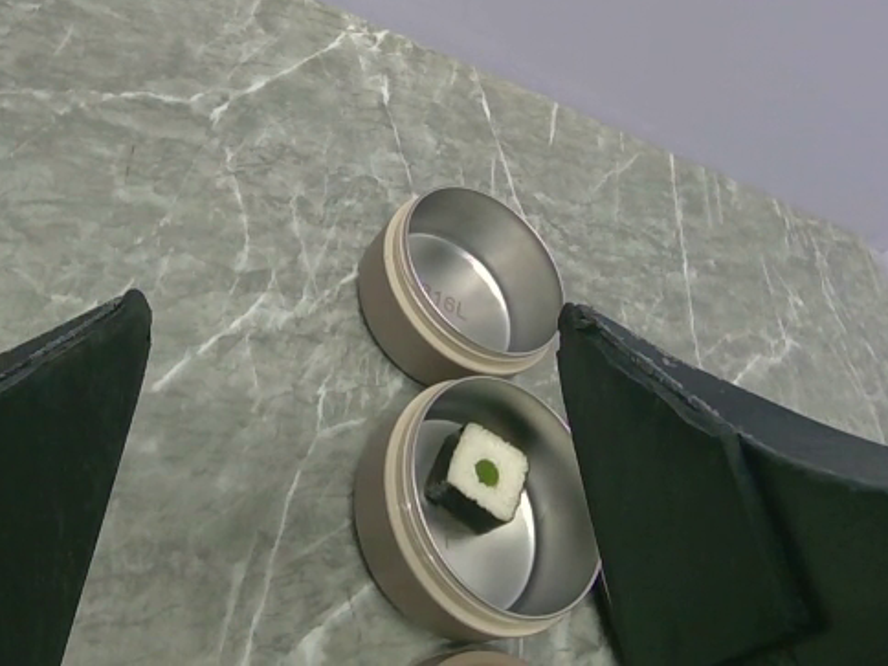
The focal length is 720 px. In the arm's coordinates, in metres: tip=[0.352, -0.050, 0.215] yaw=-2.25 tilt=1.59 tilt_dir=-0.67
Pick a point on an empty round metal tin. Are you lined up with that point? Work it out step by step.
Empty round metal tin: at (465, 281)
Spot straight below the gripper: (119, 561)
Gap right in the image ≈ 0.164 m
Gap up in the image ≈ 0.188 m
Image right, in the arm's axes = (cos(yaw), sin(yaw)) = (cos(-2.25), sin(-2.25)) = (-0.628, -0.778)
Image up, in the arm's axes = (-sin(yaw), cos(yaw)) = (0.778, -0.628)
Move = gap right × image right + gap up × image up = 0.164 × (-0.628, -0.778) + 0.188 × (0.778, -0.628) = (0.043, -0.246) m
Target = tip + move = (0.352, -0.050) + (0.043, -0.246) = (0.395, -0.296) m
Distance to move = √(0.043² + (-0.246)²) = 0.250 m
Lined up (within 0.02 m)? 0.250 ≥ 0.02, so no
